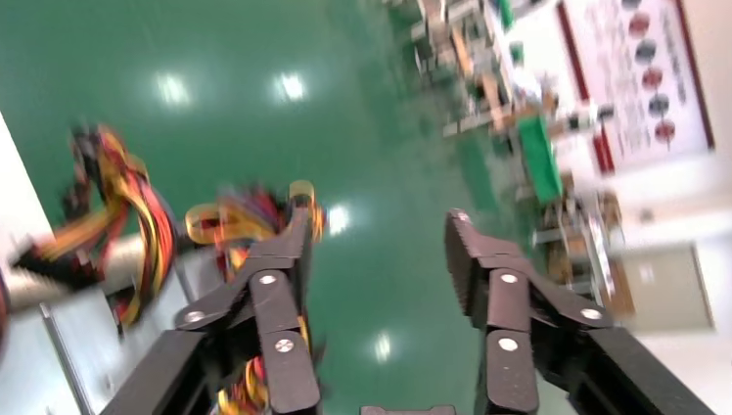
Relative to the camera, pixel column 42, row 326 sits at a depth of 21.8 centimeters.
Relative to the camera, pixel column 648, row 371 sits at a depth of 8.4 centimeters.
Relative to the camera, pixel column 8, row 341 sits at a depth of 20.5 centimeters.
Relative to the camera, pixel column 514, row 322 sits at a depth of 9.6 centimeters.
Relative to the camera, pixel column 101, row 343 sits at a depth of 23.9 centimeters.
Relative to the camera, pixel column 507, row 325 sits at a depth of 9.5 centimeters.
